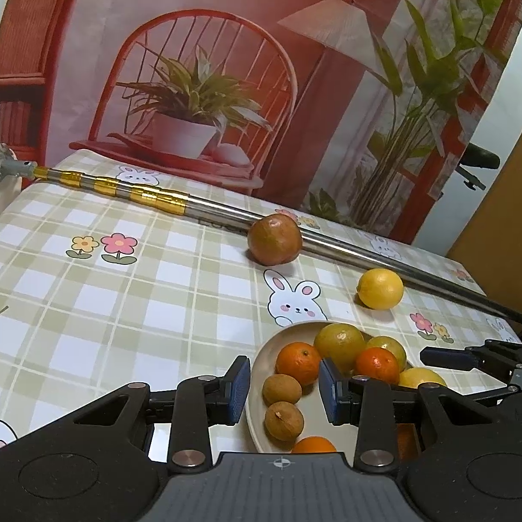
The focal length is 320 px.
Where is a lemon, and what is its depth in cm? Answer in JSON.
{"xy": [379, 288], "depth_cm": 38.6}
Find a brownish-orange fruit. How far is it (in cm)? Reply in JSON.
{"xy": [275, 239], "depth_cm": 36.1}
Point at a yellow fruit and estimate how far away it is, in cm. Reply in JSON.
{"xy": [336, 342], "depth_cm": 26.8}
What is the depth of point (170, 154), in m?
0.64
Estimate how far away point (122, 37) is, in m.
0.43
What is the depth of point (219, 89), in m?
0.56
